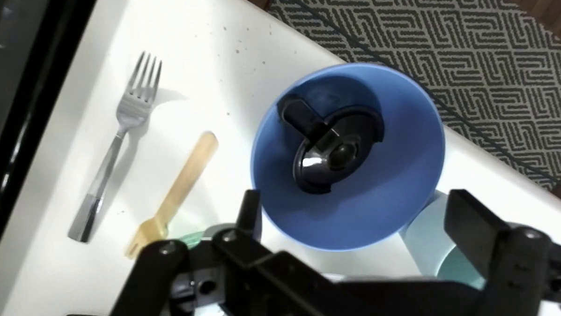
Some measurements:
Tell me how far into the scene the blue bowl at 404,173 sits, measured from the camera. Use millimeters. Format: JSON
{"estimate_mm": 345}

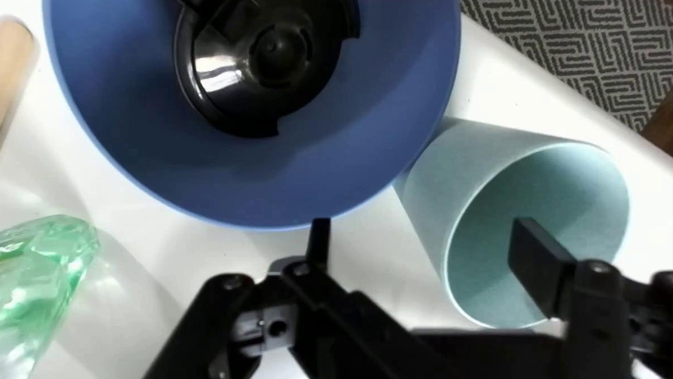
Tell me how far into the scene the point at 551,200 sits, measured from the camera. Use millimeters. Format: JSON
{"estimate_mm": 228}

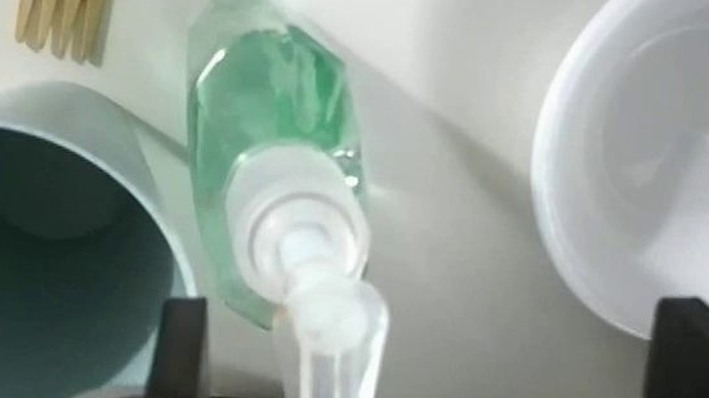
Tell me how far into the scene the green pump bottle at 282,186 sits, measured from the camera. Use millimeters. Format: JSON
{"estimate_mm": 190}

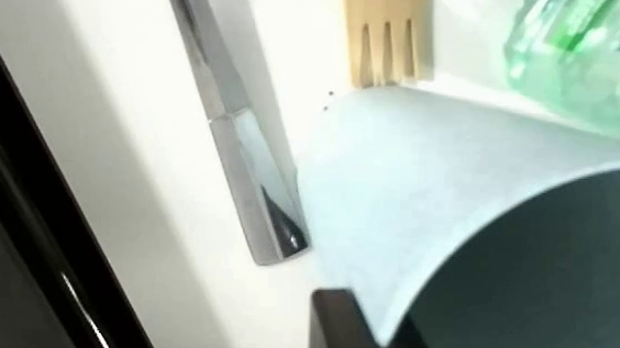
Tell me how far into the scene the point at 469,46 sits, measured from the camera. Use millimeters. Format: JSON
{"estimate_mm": 270}

